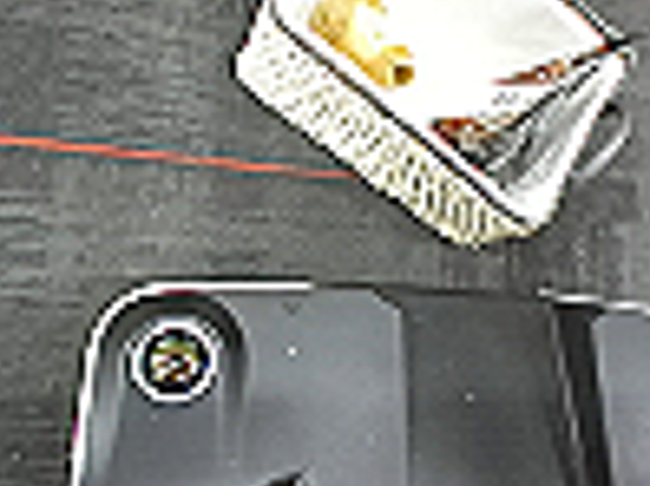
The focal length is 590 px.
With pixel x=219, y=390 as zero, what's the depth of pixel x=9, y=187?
about 0.240 m

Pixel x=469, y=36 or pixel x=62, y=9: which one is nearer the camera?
pixel x=62, y=9

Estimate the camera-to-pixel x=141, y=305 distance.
about 0.421 m

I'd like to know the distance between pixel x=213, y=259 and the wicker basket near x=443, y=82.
about 0.391 m

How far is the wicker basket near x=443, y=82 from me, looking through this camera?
about 0.803 m

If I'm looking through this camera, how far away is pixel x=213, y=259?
about 0.707 m

